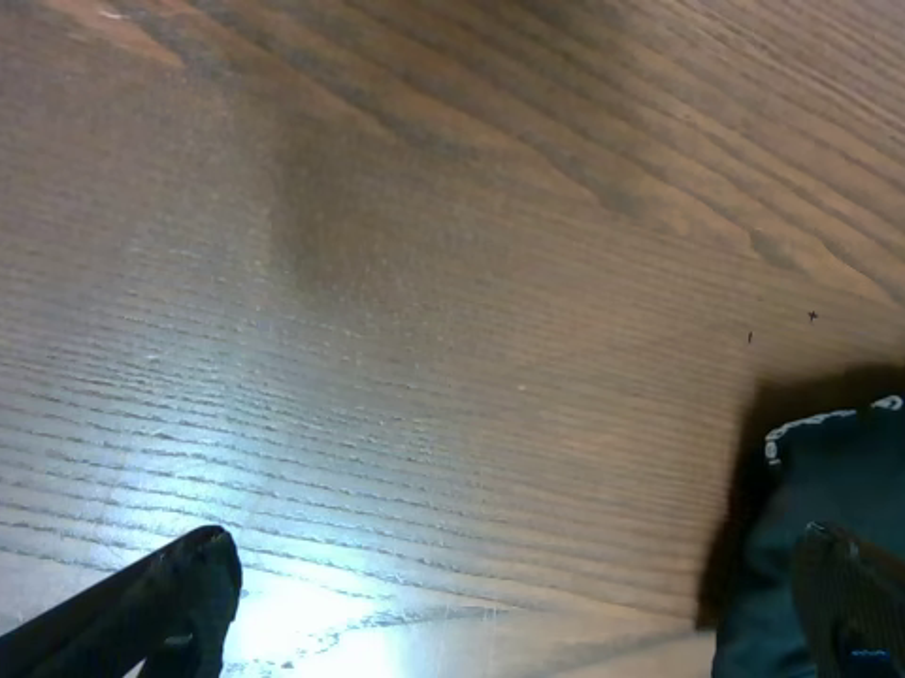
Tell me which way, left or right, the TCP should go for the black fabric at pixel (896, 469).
right
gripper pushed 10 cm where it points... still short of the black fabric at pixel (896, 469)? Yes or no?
yes
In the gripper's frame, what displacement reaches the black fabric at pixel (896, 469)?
right: 17.3 cm / down: 10.3 cm / forward: 15.3 cm
